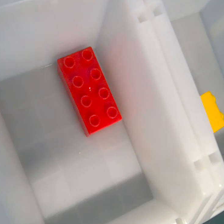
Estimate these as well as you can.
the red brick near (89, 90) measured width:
0.032 meters.
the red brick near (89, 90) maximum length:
0.062 meters.
